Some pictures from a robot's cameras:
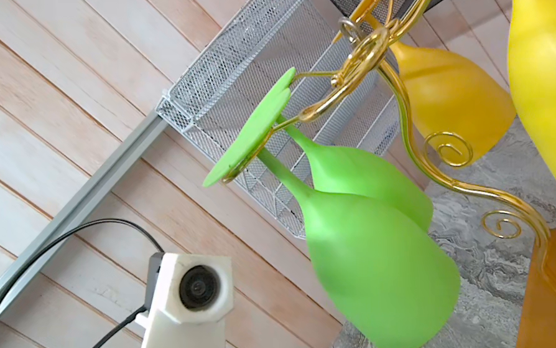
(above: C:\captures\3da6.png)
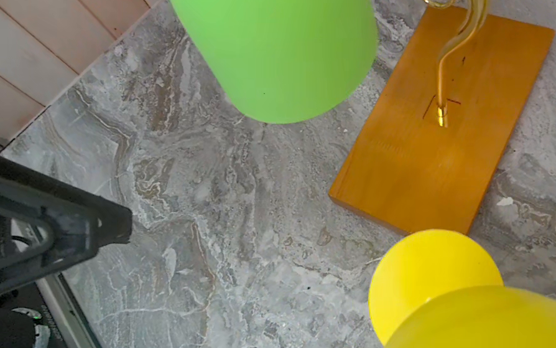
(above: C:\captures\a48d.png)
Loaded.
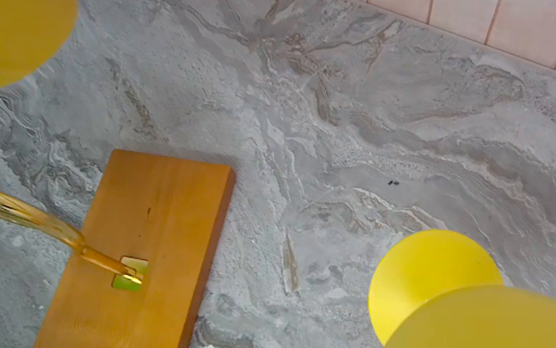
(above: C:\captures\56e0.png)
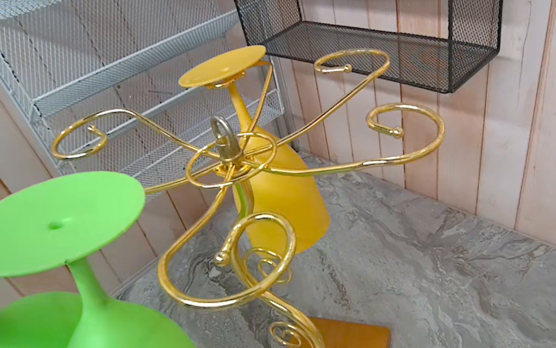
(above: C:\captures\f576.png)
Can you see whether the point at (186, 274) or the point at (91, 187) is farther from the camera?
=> That would be the point at (186, 274).
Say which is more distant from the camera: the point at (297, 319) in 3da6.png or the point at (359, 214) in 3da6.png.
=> It would be the point at (297, 319) in 3da6.png.
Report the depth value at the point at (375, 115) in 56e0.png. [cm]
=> Looks like 42.1 centimetres.
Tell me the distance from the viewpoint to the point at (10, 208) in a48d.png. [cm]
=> Approximately 15.0 centimetres.
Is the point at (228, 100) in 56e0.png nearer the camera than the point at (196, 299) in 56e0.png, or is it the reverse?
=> The point at (196, 299) in 56e0.png.
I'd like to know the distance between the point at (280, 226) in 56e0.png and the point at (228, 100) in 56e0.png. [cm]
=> Just about 14.9 centimetres.
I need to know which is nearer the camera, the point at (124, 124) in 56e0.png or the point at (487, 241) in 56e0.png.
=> The point at (487, 241) in 56e0.png, by the look of it.
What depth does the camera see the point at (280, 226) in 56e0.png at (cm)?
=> Maybe 39.3 centimetres.
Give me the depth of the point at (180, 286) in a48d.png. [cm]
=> About 40.7 centimetres from the camera.
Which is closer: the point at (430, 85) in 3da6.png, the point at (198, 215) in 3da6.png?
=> The point at (430, 85) in 3da6.png is nearer.
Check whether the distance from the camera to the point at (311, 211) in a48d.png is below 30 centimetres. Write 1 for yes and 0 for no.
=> 0
